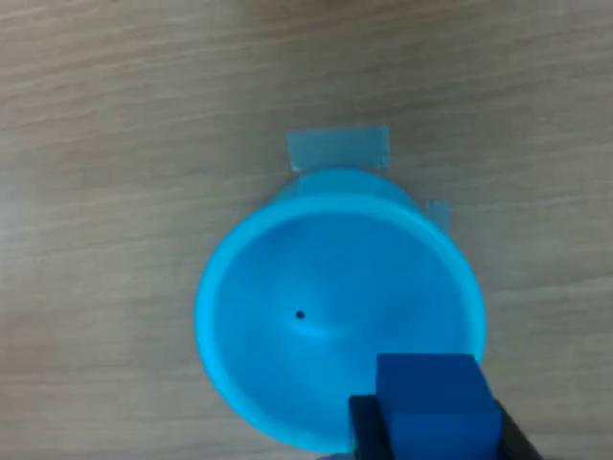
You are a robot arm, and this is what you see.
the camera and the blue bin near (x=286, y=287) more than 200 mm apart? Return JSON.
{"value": true}
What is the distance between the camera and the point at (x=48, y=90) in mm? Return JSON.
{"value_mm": 259}
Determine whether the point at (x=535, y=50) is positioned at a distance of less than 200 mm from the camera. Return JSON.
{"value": false}
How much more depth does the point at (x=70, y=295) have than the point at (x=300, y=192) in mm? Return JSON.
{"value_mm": 90}
